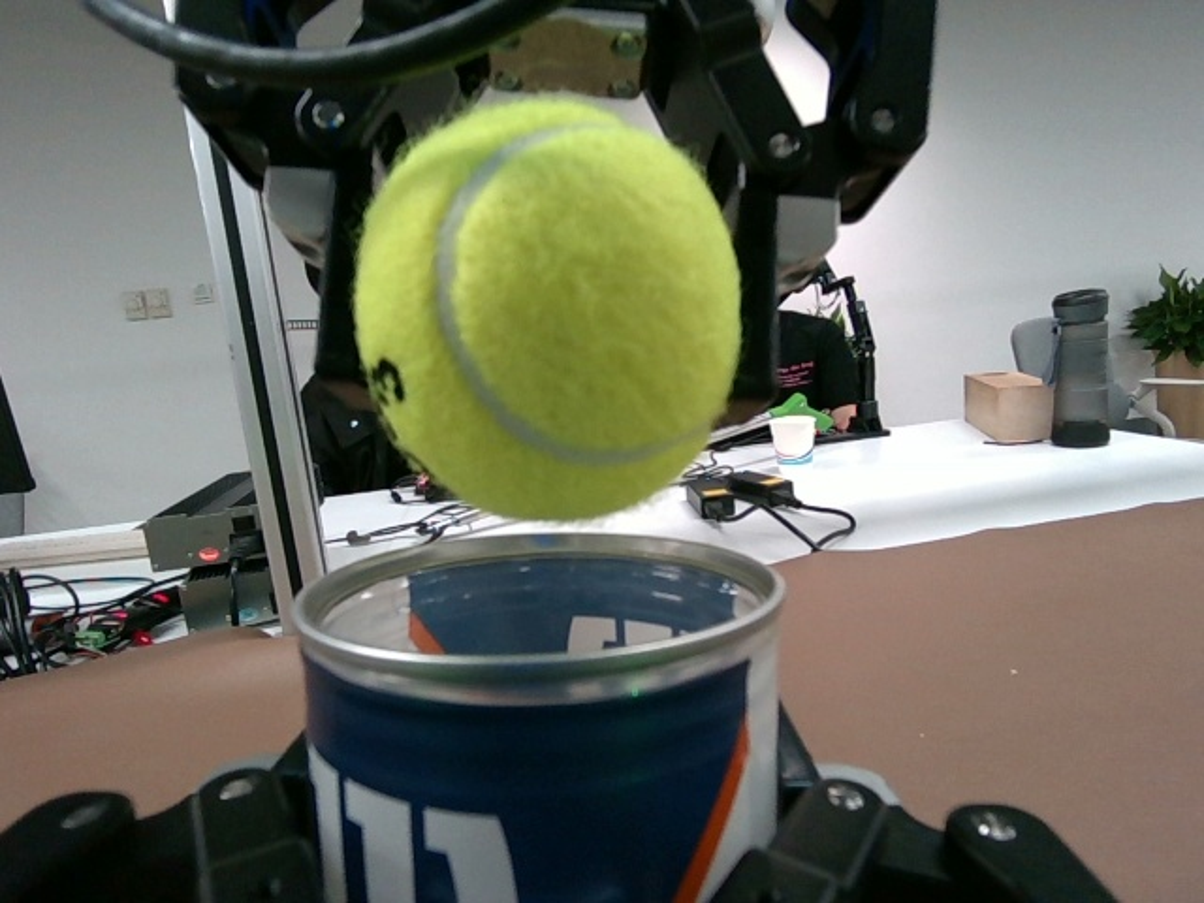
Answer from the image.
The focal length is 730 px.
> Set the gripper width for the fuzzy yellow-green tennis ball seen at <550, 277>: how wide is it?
0.063 meters
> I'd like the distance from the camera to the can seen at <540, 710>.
0.090 meters
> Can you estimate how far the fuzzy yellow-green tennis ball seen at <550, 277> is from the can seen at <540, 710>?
0.061 meters
